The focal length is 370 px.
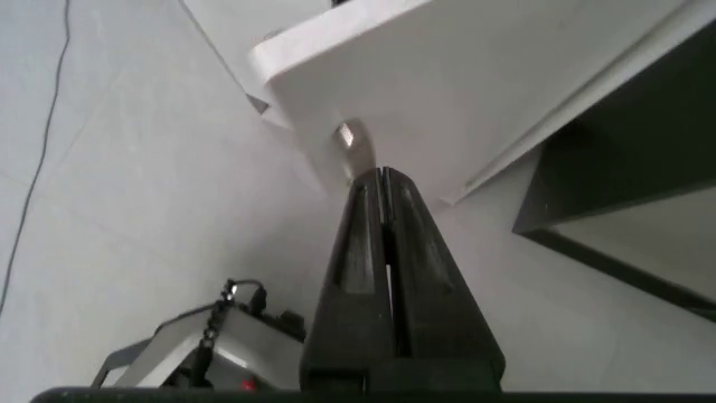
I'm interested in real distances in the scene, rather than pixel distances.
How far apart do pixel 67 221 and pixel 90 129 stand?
0.26 metres

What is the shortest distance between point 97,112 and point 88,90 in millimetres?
75

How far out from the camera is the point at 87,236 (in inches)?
38.20

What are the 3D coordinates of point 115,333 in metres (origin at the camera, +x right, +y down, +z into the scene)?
(-0.612, 0.341, 0.929)

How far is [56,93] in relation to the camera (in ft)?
3.23

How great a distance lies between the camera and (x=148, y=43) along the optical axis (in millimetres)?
990

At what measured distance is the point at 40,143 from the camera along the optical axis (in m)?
1.00

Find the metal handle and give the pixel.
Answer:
(347,137)

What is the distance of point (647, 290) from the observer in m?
0.79

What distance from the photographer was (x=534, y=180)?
0.85 metres

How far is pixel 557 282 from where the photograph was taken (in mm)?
819

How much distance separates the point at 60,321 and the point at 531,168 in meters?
1.26

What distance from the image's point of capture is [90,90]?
3.204ft

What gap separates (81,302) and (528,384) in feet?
3.65

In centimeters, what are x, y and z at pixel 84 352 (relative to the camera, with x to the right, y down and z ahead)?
(-69.4, 39.0, 93.1)
